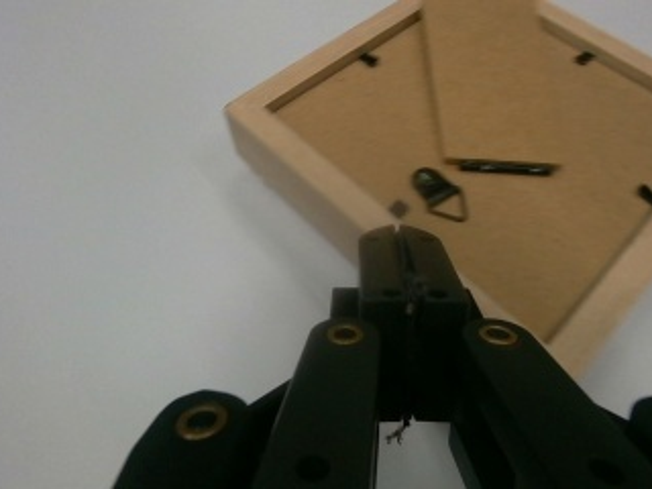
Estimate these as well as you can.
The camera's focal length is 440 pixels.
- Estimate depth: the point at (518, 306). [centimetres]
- Approximately 13.9 cm
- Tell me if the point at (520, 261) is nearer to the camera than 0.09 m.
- No
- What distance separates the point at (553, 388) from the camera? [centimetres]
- Approximately 5.7 cm
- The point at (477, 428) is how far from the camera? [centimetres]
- Approximately 6.7 cm
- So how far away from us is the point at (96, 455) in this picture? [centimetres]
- Approximately 14.3 cm
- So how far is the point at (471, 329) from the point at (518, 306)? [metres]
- Approximately 0.079 m
